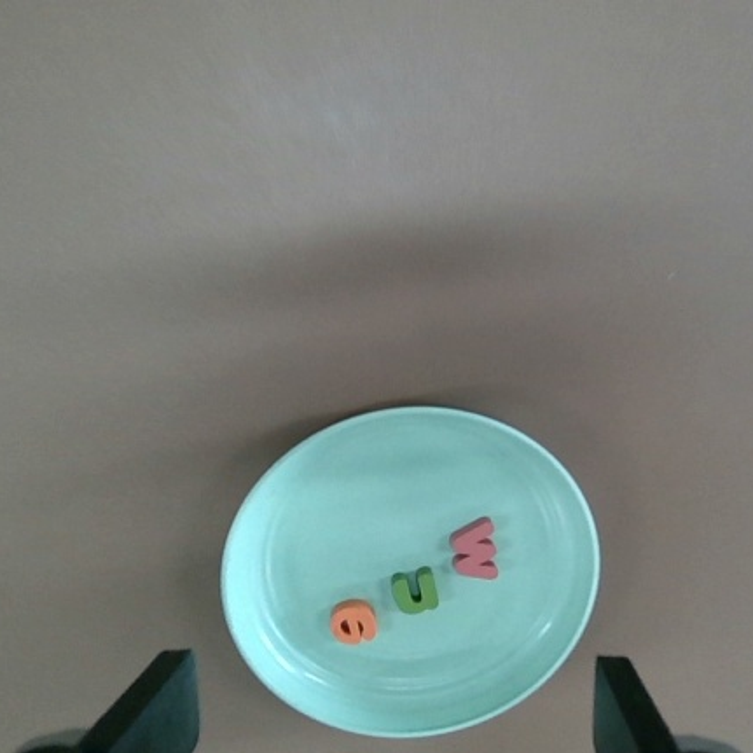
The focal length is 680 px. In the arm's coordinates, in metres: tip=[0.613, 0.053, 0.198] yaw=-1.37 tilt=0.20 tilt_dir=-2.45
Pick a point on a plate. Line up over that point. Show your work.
Plate: at (338, 507)
Spot straight below the gripper: (385, 432)
Offset right in the picture ≈ -0.027 m
Offset up in the picture ≈ -0.042 m
Picture right, in the arm's axes = (cos(yaw), sin(yaw)) = (cos(-1.37), sin(-1.37)) = (0.199, -0.980)
Picture up, in the arm's axes = (-sin(yaw), cos(yaw)) = (0.980, 0.199)
Move = offset right × picture right + offset up × picture up = -0.027 × (0.199, -0.980) + (-0.042) × (0.980, 0.199) = (-0.047, 0.018) m
New position = tip + move = (0.613, 0.053) + (-0.047, 0.018) = (0.566, 0.071) m
Distance to move = √((-0.047)² + 0.018²) = 0.050 m
Lined up before the move (within 0.02 m)? 0.050 ≥ 0.02, so no
